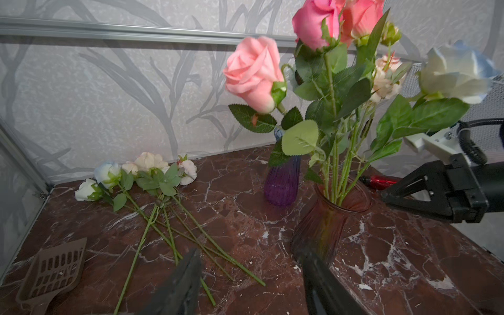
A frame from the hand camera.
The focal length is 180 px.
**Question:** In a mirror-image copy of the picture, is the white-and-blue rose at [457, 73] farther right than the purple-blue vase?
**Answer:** No.

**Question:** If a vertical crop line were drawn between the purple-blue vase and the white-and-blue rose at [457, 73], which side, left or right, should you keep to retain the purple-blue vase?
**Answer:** Left.

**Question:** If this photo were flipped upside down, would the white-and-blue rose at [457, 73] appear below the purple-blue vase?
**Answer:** Yes.

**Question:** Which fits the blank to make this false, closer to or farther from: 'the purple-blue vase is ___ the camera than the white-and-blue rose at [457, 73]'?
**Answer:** Closer to.

